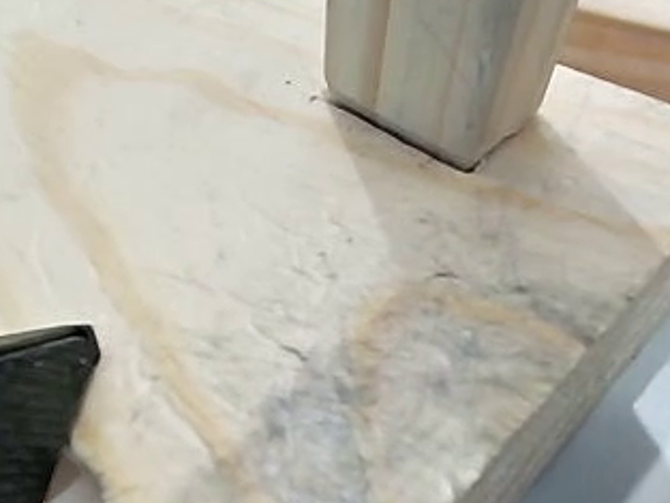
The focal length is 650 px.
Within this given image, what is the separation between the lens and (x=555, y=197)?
107mm

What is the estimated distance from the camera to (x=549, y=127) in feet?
0.392

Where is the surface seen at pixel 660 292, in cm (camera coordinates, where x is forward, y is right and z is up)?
(10.1, 5.3, -0.7)

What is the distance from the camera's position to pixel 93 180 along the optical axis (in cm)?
11.9

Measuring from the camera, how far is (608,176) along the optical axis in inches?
4.26

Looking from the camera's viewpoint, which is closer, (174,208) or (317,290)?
(317,290)

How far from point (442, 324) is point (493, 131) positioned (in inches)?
1.51

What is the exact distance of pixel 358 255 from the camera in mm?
107

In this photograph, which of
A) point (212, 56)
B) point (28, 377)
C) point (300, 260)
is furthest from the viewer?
point (212, 56)

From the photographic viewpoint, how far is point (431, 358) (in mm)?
89

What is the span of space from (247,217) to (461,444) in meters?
0.053

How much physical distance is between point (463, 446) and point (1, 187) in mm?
92

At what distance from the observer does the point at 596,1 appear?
152mm

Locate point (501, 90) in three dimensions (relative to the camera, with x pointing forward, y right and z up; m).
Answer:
(0.107, 0.028, 0.026)

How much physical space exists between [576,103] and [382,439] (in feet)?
0.253

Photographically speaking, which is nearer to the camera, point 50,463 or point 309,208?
point 50,463

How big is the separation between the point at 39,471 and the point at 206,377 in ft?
0.072

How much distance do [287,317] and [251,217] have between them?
0.091ft

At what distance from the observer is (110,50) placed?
5.87 inches

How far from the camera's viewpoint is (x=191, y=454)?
0.080 m

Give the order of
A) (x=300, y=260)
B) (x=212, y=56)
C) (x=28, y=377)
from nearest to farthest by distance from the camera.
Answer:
(x=28, y=377), (x=300, y=260), (x=212, y=56)

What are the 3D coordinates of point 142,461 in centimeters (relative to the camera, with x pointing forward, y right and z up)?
(8.1, -2.4, -2.6)

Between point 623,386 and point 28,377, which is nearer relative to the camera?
point 28,377
